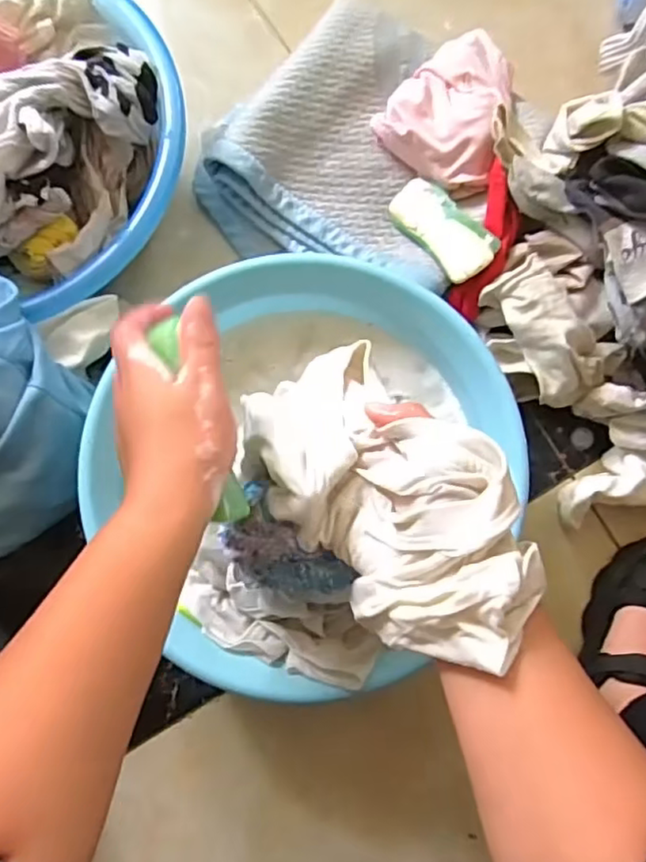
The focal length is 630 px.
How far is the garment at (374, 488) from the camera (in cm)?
33.7
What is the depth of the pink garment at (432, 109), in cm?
61.6
